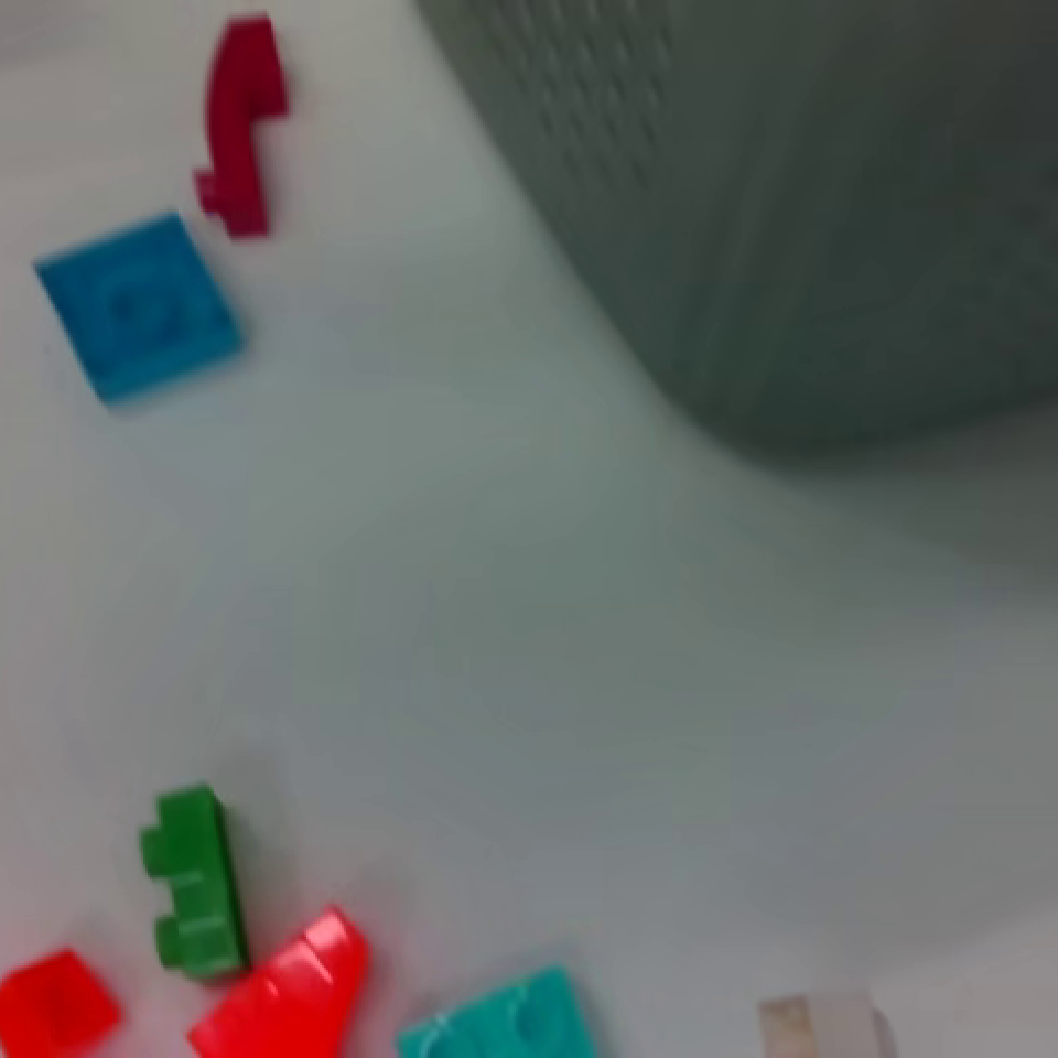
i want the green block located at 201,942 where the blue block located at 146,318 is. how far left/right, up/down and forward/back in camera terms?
left: 2.5 centimetres; up: 11.4 centimetres; forward: 5.1 centimetres
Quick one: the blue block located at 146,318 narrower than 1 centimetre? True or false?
false
